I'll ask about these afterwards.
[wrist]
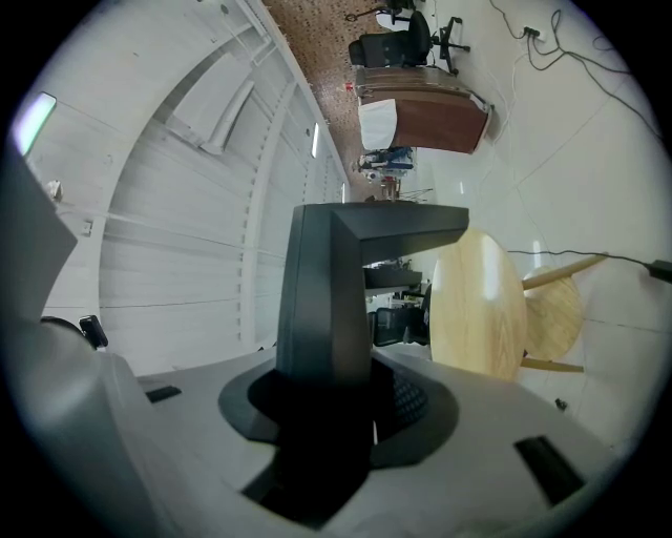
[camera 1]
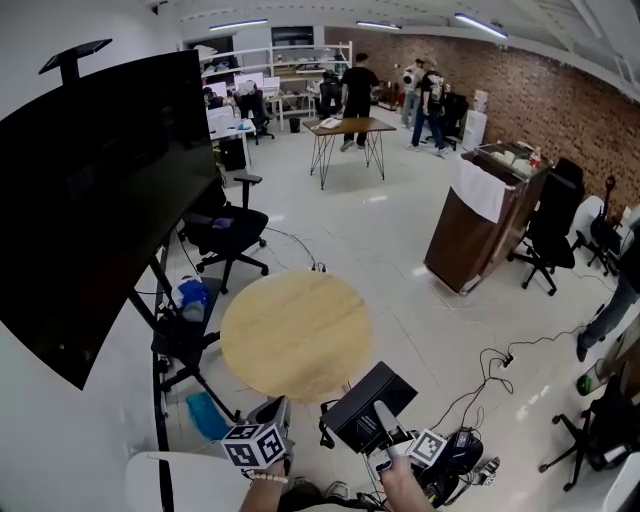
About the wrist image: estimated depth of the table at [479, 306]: 0.3 metres.
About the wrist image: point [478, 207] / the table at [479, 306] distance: 1.4 metres.
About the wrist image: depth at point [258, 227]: 2.0 metres.
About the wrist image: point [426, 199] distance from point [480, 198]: 1.7 metres.
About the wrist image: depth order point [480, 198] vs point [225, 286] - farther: Point [225, 286].
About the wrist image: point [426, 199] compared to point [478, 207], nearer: Point [478, 207].
